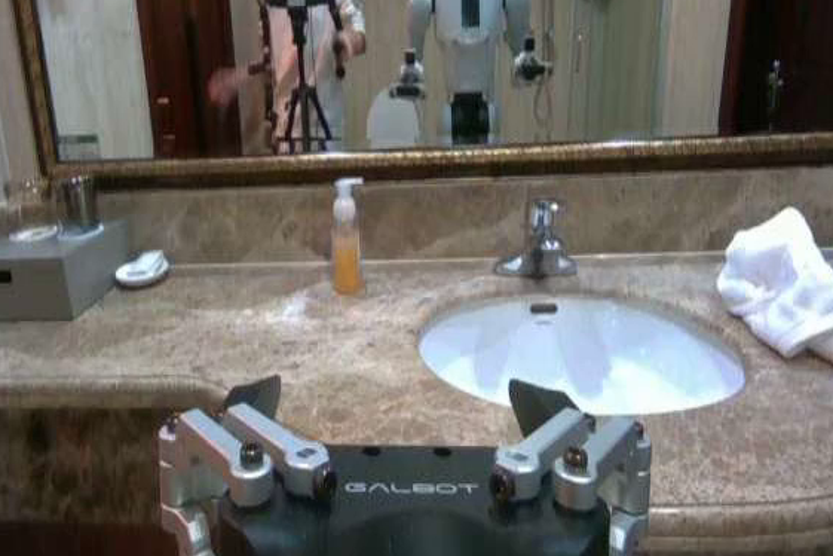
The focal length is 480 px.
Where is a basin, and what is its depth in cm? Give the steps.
Pixel: (581, 356)
Opposite edges: (417, 348), (741, 363)
Size in pixels = √((741 − 417)² + (363 − 348)²) = 324 px
Physical size ≈ 43.9 cm
Depth = focal length × physical size / size in pixels = 480 × 43.9 / 324 = 65.0 cm
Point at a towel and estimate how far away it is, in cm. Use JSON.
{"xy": [786, 280], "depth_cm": 65.8}
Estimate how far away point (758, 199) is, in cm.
88.4
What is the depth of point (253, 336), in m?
0.73
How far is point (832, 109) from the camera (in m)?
1.52
